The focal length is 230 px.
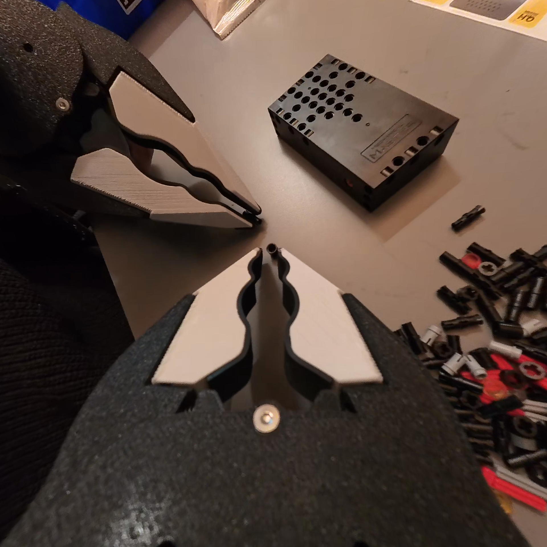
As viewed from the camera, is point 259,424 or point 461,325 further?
point 461,325

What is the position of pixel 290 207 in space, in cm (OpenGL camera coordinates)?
(1.2, 4.8, -16.6)

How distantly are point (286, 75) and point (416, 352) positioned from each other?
240 mm

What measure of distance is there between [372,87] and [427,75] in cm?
5.4

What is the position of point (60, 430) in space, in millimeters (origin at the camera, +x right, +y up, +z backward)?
(-132, -97, -142)

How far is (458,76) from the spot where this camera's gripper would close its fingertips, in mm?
170

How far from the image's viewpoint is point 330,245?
0.149 m

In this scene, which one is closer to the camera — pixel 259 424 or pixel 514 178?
pixel 259 424

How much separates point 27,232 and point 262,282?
24.7 cm

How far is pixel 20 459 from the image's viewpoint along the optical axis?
128 mm

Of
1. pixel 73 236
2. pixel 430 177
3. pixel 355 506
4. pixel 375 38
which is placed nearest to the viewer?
pixel 355 506

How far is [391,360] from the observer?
0.069 metres

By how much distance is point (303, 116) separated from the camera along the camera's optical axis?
0.153 meters

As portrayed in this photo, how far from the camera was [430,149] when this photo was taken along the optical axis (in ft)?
0.417

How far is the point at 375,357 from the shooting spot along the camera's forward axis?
7.0 centimetres

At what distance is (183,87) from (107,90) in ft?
0.537

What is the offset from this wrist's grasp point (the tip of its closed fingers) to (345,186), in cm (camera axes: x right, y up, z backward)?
(4.7, 4.2, 0.3)

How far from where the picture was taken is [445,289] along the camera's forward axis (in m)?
0.117

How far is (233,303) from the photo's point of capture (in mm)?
91

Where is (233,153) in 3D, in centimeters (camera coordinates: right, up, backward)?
(-3.4, 10.3, -19.8)

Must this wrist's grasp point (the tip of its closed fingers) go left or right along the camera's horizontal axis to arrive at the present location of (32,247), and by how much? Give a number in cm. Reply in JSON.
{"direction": "left", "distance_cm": 24.3}

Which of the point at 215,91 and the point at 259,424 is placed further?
the point at 215,91

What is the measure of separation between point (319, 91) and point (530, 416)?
0.676ft

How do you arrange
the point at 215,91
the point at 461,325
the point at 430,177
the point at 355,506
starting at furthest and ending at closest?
the point at 215,91 → the point at 430,177 → the point at 461,325 → the point at 355,506

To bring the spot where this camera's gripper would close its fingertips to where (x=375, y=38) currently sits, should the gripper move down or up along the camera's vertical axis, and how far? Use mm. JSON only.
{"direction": "up", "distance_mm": 173}

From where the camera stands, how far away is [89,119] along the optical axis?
5.13 inches

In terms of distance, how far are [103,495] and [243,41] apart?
340 millimetres
